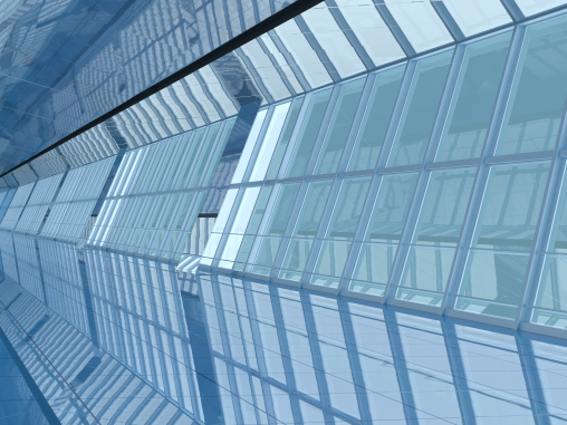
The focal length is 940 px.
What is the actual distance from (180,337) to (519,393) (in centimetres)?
395

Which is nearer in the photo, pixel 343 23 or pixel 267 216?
pixel 343 23

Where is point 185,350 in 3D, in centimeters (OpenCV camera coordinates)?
(-84, 115, 927)

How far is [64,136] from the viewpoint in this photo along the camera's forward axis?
31049 millimetres

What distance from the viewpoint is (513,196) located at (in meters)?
40.4

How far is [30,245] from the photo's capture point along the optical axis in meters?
43.8

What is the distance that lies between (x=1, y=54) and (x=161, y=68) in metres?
4.23

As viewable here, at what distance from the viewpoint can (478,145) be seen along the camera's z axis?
40.1 metres

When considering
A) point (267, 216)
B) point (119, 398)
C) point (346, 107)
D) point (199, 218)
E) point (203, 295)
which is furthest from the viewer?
point (346, 107)

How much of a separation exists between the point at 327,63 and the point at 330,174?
149 inches

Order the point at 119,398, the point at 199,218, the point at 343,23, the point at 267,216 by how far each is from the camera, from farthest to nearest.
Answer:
1. the point at 199,218
2. the point at 267,216
3. the point at 343,23
4. the point at 119,398

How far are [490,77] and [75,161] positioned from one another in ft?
76.0

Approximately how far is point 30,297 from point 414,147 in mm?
26368

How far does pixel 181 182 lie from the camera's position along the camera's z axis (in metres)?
56.1

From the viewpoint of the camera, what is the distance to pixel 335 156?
1591 inches

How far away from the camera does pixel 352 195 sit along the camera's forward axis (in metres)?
39.0

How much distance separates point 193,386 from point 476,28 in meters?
9.52

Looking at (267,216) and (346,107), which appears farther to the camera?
(346,107)

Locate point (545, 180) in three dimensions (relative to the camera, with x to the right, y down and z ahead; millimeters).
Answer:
(11215, -1258, 41298)

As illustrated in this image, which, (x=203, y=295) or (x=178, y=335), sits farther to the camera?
(x=203, y=295)

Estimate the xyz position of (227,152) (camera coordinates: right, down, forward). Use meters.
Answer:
(-1.50, -1.60, 26.00)

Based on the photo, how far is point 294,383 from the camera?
24.9 feet

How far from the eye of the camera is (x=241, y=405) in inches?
259
